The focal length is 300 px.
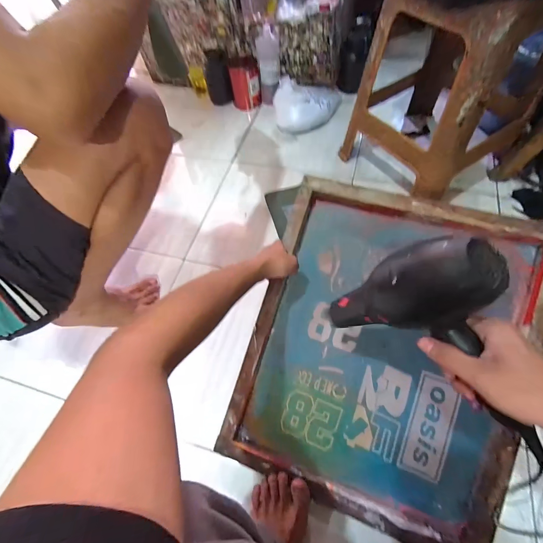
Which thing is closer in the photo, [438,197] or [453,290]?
[453,290]

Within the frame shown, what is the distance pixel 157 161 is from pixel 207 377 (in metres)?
0.44

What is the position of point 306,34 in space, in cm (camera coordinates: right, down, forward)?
(11.9, -80.5, 102.3)

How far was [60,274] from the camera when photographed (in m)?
0.47

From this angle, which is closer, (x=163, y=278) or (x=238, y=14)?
(x=163, y=278)

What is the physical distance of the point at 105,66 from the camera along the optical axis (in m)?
0.34

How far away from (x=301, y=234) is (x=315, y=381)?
287 mm

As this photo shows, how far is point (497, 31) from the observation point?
512 mm

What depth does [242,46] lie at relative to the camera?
1091 millimetres

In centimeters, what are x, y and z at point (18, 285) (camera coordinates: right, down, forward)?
(-39.5, 2.2, 47.0)

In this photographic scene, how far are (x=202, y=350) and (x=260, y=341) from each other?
0.17m

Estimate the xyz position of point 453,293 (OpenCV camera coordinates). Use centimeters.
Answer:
(15.6, 1.9, 25.9)

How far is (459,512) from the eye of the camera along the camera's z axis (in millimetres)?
480

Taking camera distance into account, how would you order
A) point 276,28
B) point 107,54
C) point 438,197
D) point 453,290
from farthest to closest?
point 276,28
point 438,197
point 107,54
point 453,290

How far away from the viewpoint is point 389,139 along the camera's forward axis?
0.77 metres

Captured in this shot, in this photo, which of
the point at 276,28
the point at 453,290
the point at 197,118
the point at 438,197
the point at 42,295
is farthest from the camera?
the point at 197,118

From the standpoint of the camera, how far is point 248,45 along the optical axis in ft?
3.60

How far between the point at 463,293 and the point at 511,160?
0.85 m

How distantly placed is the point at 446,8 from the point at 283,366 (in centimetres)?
70.1

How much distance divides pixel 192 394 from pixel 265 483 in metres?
0.22

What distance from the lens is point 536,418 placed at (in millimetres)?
245

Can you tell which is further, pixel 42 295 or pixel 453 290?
pixel 42 295

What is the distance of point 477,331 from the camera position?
11.52 inches
